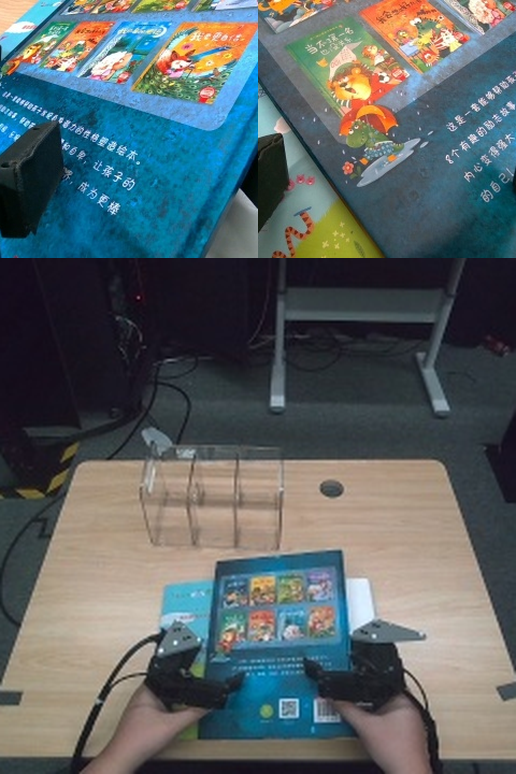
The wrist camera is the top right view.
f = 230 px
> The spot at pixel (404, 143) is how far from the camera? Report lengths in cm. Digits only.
10.1
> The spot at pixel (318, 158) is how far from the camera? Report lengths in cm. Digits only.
9.4
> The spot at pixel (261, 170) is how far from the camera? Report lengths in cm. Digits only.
6.9
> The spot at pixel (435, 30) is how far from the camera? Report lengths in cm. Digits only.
13.2
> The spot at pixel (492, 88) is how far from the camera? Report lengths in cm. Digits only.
11.8
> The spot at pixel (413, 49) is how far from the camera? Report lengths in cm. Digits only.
12.4
